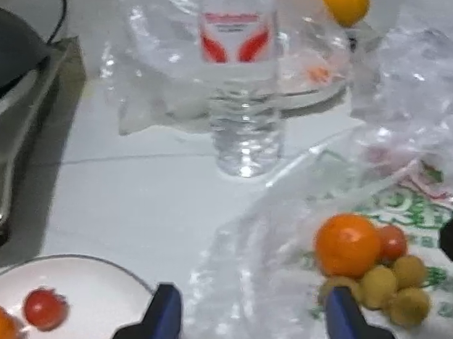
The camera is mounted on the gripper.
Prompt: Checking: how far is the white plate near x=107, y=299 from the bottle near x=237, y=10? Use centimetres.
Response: 22.1 cm

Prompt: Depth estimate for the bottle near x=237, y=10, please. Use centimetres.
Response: 25.1 cm

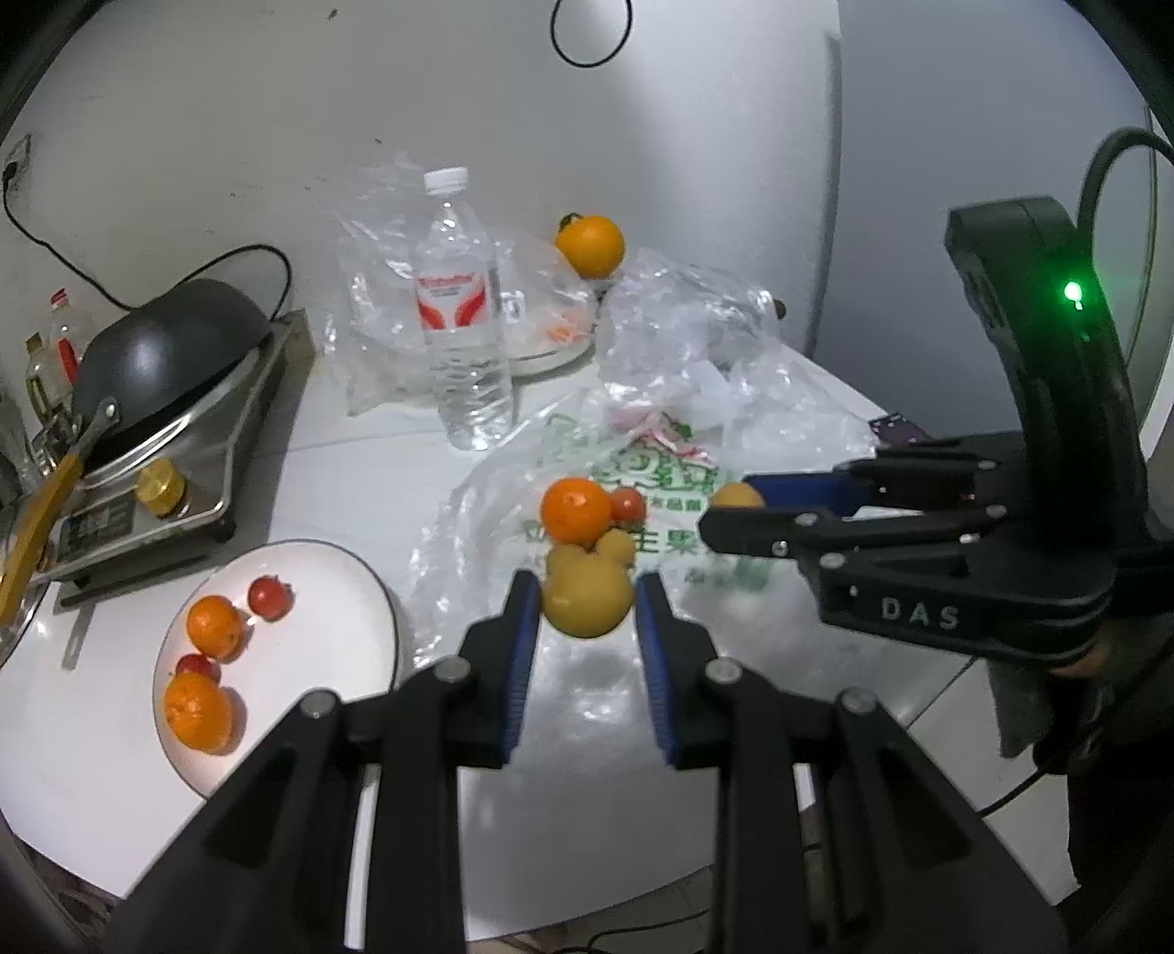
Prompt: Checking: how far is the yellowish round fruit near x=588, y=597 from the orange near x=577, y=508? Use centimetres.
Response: 14.6 cm

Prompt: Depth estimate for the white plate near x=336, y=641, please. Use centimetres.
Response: 21.9 cm

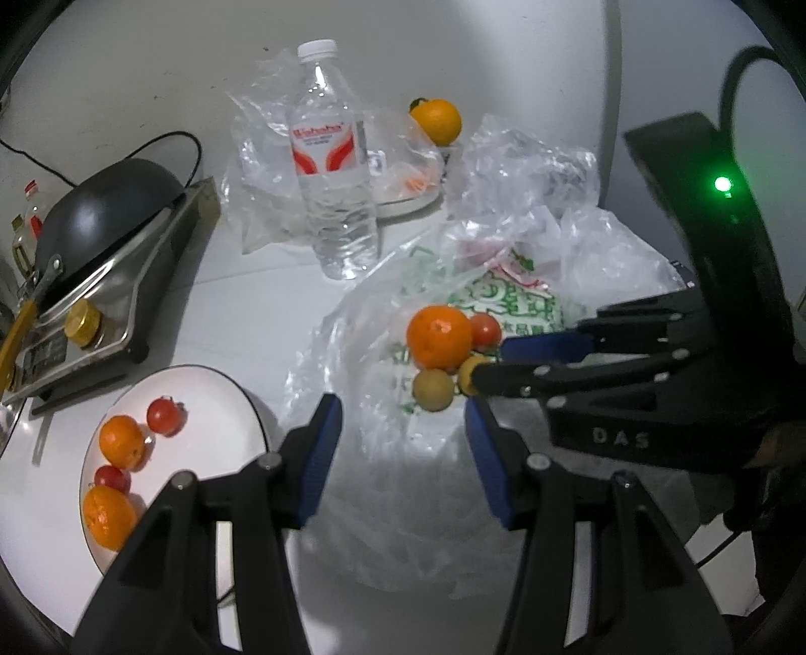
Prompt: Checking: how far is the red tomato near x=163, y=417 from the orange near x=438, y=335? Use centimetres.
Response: 19.7 cm

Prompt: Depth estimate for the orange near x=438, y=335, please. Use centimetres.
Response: 18.8 cm

